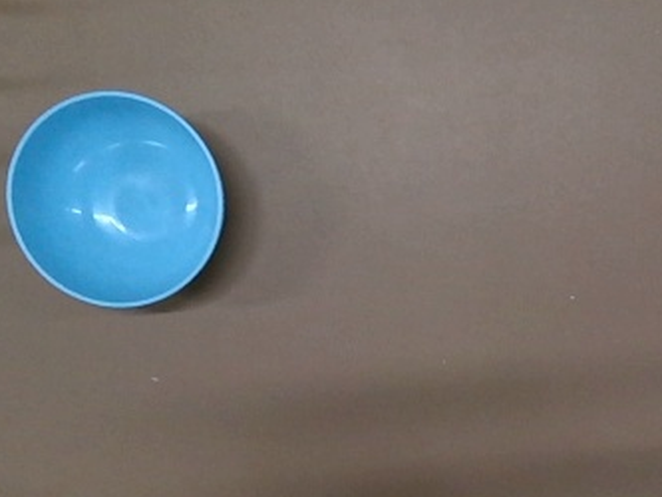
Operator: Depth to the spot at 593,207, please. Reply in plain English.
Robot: The spot at 593,207 is at a depth of 21in.
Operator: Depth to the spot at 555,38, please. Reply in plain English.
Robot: The spot at 555,38 is at a depth of 21in.
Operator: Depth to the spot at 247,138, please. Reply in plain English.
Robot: The spot at 247,138 is at a depth of 22in.
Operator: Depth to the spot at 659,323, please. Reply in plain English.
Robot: The spot at 659,323 is at a depth of 20in.
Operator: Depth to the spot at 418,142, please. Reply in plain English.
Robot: The spot at 418,142 is at a depth of 21in.
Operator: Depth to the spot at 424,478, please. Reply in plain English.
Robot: The spot at 424,478 is at a depth of 21in.
